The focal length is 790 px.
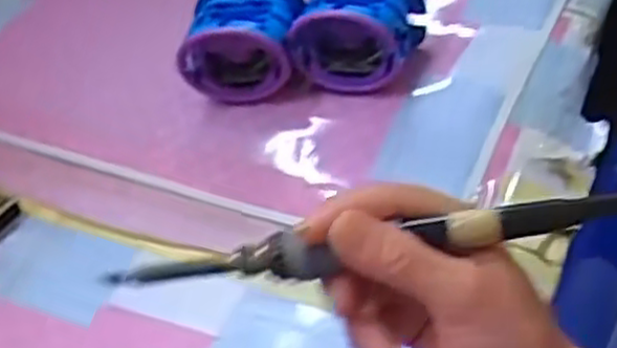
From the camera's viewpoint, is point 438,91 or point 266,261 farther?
point 438,91

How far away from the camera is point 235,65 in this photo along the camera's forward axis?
58.9cm

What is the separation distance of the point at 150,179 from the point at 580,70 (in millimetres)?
345

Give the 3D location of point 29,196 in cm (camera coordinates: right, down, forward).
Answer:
(-20.3, 1.7, 58.9)

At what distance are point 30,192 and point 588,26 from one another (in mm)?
462

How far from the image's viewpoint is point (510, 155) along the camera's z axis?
21.12 inches

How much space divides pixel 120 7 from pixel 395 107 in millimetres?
362

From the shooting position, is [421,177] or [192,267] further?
[421,177]

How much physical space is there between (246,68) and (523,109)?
0.206m

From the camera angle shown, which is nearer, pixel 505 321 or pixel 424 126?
pixel 505 321

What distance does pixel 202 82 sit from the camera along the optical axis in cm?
59.3

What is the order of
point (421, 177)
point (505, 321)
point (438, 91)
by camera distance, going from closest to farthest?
point (505, 321), point (421, 177), point (438, 91)

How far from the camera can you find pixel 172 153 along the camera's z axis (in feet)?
2.054

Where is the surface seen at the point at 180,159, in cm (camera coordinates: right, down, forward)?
(-10.0, -1.1, 62.7)

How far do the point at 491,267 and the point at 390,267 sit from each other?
43 mm

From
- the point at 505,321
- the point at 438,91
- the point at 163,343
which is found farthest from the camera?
the point at 438,91

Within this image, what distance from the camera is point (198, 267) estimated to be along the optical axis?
1.047 ft

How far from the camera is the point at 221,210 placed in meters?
0.550

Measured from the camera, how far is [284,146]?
577 mm

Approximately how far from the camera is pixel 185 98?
1.995 feet

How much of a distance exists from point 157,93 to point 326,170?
18.1 cm

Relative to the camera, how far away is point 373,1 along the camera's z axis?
1.924ft

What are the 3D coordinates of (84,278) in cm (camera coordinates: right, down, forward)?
(-14.4, 6.7, 51.5)
